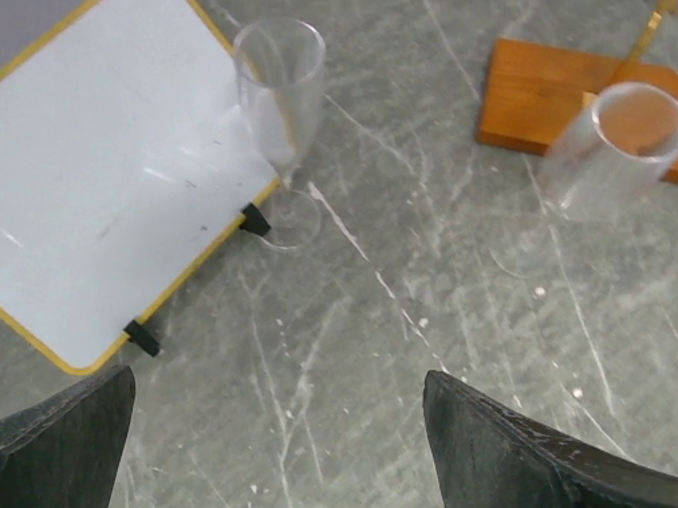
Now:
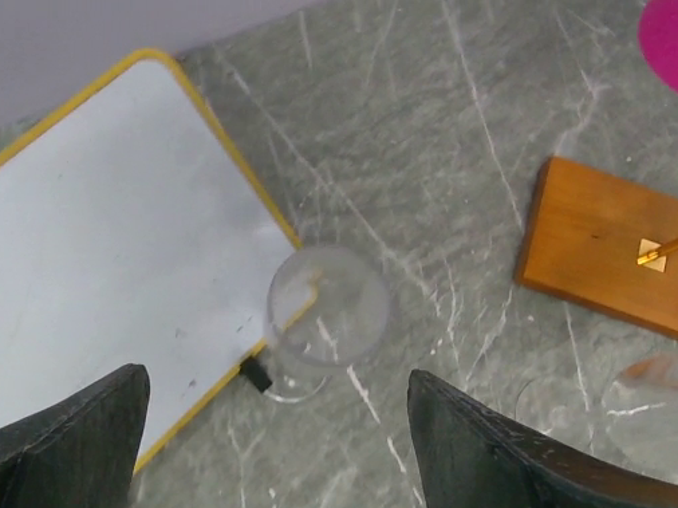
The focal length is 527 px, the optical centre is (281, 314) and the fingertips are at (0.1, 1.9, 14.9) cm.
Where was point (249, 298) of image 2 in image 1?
[245, 160]
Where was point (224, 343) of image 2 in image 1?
[227, 195]
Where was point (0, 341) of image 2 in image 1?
[50, 179]
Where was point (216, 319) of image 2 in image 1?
[219, 175]
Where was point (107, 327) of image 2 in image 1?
[131, 175]
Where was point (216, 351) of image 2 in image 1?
[221, 201]
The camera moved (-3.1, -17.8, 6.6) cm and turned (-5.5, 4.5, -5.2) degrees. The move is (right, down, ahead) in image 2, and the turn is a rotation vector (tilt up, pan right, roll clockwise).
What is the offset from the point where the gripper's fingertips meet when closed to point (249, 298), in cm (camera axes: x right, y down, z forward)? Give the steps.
In image 1: (245, 160)
Lens distortion: small
Corrected for the turn = (245, 160) rotated by (5.5, -4.5, 5.2) degrees = (218, 97)
Disparity in y = 97 − 298 = -201 px
Pixels from centre = 97 − 314 = -217 px
Depth = (focal length × move down − pixels from centre × move ahead) / disparity = (527 × (-17.8) − (-217) × 6.6) / (-201) = (-9380.6 − (-1432.2)) / (-201) = -7948.4 / (-201) = 39.5 cm
Right of the camera = (x − centre x) × depth / focal length = (249 − 281) × 39.5 / 527 = -2.4 cm
Down from the camera = (y − centre y) × depth / focal length = (298 − 314) × 39.5 / 527 = -1.2 cm
From the fingertips = (right, down, depth) − fingertips = (-2.4, -1.2, 39.5) − (0.1, 1.9, 14.9) = (-2.5, -3.1, 24.6) cm
Between the fingers? no
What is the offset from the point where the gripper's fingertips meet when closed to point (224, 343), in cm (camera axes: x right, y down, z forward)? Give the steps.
In image 1: (227, 195)
Lens distortion: small
Corrected for the turn = (227, 195) rotated by (5.5, -4.5, 5.2) degrees = (197, 132)
Disparity in y = 132 − 343 = -211 px
Pixels from centre = 132 − 314 = -182 px
Depth = (focal length × move down − pixels from centre × move ahead) / disparity = (527 × (-17.8) − (-182) × 6.6) / (-211) = (-9380.6 − (-1201.2)) / (-211) = -8179.4 / (-211) = 38.8 cm
Right of the camera = (x − centre x) × depth / focal length = (224 − 281) × 38.8 / 527 = -4.2 cm
Down from the camera = (y − centre y) × depth / focal length = (343 − 314) × 38.8 / 527 = 2.1 cm
From the fingertips = (right, down, depth) − fingertips = (-4.2, 2.1, 38.8) − (0.1, 1.9, 14.9) = (-4.3, 0.2, 23.9) cm
Between the fingers? no
